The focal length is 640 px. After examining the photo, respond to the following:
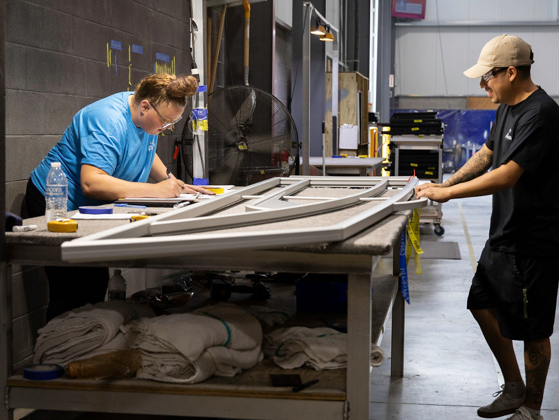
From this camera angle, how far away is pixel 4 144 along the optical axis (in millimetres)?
1723

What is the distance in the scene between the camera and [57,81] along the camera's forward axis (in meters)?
3.18

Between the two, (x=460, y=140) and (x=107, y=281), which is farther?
(x=460, y=140)

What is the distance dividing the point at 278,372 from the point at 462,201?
1112 centimetres

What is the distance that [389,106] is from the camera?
60.4 feet

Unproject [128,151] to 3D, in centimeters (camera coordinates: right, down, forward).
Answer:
(-64, -25, 276)

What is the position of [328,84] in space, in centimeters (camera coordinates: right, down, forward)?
(68, -172, 880)

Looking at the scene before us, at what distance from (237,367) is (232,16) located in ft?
14.0

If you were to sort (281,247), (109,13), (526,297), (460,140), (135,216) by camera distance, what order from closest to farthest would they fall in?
(281,247), (135,216), (526,297), (109,13), (460,140)

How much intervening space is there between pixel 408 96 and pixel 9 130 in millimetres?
18061

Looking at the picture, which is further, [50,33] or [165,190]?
[50,33]

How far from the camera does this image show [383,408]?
2951 millimetres

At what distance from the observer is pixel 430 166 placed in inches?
328

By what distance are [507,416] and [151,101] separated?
6.82 feet

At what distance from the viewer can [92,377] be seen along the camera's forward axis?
1795 mm

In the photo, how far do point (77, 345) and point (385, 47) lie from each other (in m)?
16.1

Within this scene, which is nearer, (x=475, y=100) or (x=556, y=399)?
(x=556, y=399)

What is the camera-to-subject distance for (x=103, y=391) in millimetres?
1763

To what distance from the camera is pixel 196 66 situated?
4.69 metres

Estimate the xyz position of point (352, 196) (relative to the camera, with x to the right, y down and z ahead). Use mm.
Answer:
(271, -50, 2394)

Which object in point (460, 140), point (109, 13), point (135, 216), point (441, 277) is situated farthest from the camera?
point (460, 140)

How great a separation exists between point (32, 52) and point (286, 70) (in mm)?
5790

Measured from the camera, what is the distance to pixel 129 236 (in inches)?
64.0
